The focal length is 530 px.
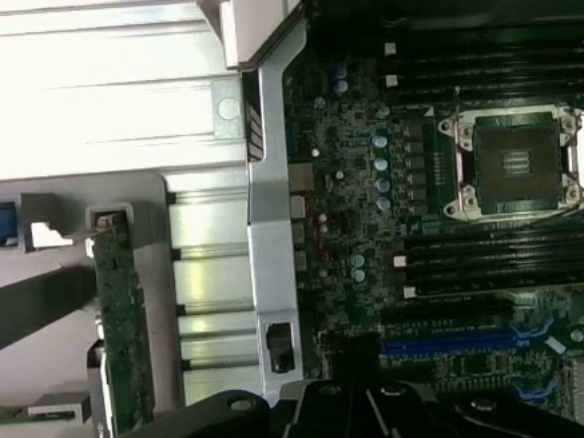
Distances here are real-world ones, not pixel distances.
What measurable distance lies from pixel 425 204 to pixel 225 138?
0.145 metres

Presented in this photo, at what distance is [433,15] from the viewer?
31.6cm

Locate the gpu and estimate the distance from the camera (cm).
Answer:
(122,331), 31.8 cm

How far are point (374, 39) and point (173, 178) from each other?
0.168 m

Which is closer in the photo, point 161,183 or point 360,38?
point 360,38

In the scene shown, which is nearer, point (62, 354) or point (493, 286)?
point (493, 286)

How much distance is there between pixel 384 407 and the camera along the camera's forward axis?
105 mm

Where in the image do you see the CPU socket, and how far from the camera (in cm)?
(519, 155), 34.2 cm

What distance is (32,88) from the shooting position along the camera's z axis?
37.4 cm

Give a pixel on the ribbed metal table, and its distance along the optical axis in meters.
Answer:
(54, 47), 0.371 meters

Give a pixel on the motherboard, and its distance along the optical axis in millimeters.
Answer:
(348,139), 347 millimeters

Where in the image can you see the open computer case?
(267, 206)

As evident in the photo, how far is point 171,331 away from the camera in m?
0.378

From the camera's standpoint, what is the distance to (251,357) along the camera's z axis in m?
0.380

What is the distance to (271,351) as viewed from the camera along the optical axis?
207 mm

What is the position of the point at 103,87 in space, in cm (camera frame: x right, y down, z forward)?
(-13.2, -9.2, 37.1)

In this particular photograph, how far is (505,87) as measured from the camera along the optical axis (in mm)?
340

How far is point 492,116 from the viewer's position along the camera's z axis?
34.2cm

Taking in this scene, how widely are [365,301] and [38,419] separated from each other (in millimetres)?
229

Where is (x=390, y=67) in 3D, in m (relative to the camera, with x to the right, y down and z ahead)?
(0.063, -0.097, 0.330)

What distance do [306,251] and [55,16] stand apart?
240 mm
